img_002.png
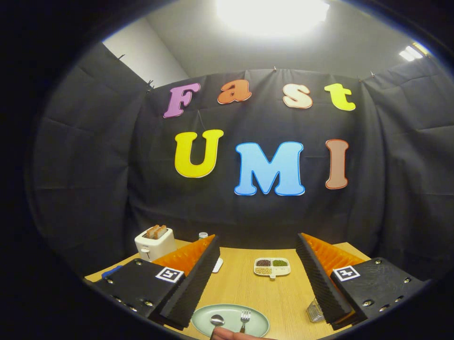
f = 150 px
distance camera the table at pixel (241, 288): 39.2cm.
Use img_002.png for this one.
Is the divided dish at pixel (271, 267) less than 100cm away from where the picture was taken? Yep.
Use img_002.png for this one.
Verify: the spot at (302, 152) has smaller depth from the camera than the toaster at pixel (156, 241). Nope.
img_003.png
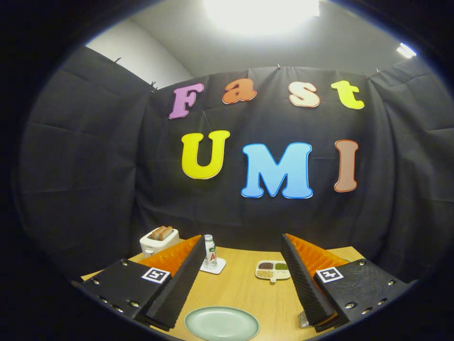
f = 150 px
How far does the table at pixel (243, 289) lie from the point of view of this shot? 39.8cm.
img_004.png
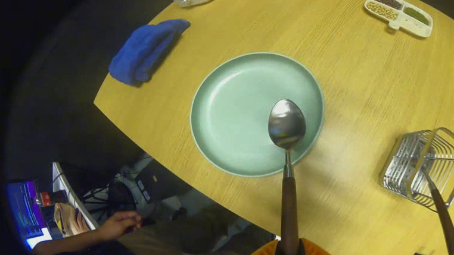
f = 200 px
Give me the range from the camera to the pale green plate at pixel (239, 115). 30.9cm.
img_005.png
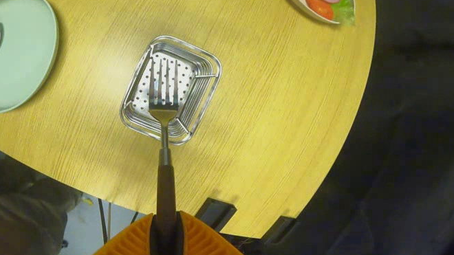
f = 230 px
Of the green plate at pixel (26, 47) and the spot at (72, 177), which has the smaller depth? The green plate at pixel (26, 47).
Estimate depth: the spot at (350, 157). 51.2cm.
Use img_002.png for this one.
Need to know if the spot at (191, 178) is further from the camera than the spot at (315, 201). Yep.
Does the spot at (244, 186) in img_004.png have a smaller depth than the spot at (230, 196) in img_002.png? Yep.
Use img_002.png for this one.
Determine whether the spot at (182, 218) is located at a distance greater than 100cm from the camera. Nope.
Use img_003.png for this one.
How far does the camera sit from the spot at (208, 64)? 138.1cm.
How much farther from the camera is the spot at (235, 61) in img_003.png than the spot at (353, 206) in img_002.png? 69.0cm.
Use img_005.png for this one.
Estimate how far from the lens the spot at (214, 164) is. 33.3cm.
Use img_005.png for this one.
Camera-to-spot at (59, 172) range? 26.3cm.
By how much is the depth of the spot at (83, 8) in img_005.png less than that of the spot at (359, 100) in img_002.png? 35.0cm.
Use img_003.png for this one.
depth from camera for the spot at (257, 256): 65.3cm.
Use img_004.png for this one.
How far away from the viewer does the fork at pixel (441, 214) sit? 8.2cm.
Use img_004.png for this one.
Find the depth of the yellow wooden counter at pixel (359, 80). 24.7cm.
